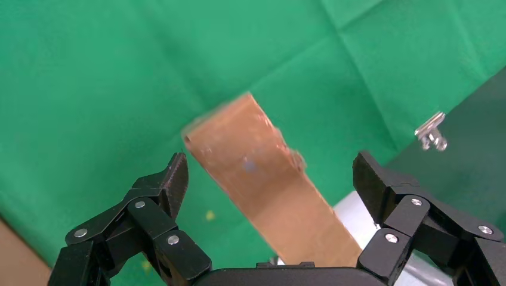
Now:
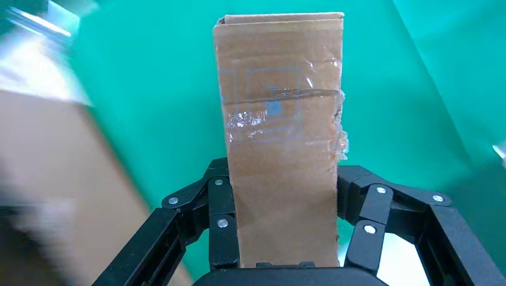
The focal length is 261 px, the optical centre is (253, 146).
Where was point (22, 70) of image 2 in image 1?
out of view
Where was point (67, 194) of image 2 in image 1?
out of view
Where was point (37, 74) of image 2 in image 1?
out of view
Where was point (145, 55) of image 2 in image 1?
out of view
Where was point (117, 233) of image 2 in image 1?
out of view
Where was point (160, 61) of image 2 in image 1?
out of view
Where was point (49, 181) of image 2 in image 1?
out of view
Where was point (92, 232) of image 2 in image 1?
out of view
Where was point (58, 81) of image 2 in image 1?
out of view
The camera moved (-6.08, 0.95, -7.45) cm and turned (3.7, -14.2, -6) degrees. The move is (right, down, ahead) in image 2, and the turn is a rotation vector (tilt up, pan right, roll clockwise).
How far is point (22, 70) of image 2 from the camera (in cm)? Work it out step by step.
Match in image 1: out of view, so can't triangulate
Depth ~ 42.2 cm
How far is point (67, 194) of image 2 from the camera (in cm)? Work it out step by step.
Match in image 1: out of view, so can't triangulate
Depth ~ 45.3 cm
